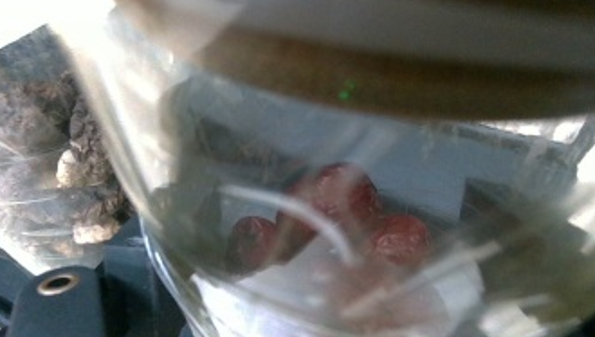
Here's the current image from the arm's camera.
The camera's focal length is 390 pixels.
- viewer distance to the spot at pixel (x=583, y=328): 7.0 cm.
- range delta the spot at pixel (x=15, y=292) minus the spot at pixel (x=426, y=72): -3.9 cm.
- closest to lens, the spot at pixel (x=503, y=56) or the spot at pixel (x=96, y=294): The spot at pixel (x=96, y=294).
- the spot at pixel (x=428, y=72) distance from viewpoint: 20.0 cm.
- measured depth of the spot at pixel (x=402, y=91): 19.8 cm.
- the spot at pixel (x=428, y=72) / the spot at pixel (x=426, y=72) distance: 0.1 cm.
